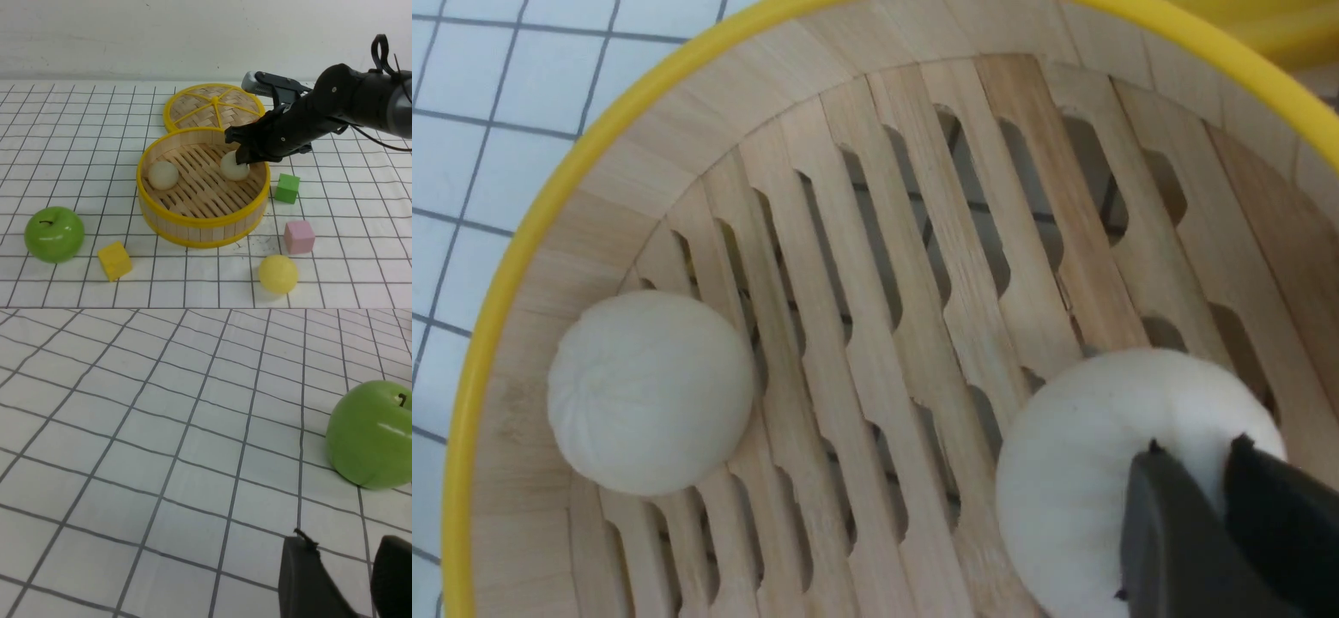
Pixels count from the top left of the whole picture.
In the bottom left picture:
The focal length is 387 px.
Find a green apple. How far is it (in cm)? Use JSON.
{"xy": [384, 433], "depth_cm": 26.7}
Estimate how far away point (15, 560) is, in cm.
21.0
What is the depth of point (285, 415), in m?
0.35
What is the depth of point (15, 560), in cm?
20.9
